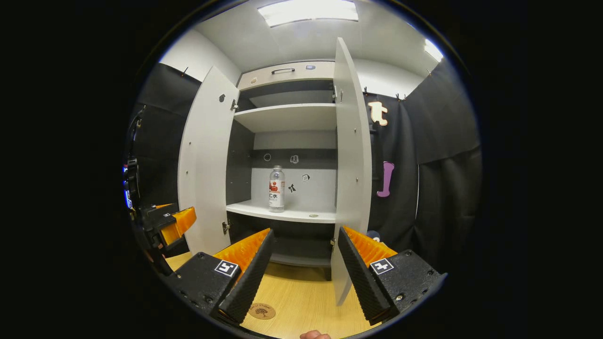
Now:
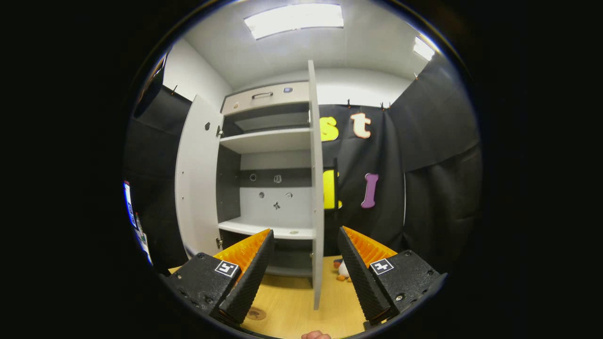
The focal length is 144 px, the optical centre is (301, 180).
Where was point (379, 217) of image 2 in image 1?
[393, 209]
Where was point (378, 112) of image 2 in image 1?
[394, 102]
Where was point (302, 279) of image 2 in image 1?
[318, 270]
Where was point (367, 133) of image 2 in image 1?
[384, 122]
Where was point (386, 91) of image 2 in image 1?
[401, 84]
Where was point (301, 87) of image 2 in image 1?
[324, 66]
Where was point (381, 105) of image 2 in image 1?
[397, 96]
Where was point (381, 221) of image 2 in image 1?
[394, 213]
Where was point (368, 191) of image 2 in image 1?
[384, 180]
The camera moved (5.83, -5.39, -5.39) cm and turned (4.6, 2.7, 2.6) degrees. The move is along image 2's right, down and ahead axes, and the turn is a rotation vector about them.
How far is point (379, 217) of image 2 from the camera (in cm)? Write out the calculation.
In image 1: (393, 209)
Lens distortion: too large to triangulate
Estimated depth: about 101.4 cm
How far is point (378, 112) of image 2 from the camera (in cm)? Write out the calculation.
In image 1: (394, 102)
Lens distortion: too large to triangulate
Estimated depth: about 109.9 cm
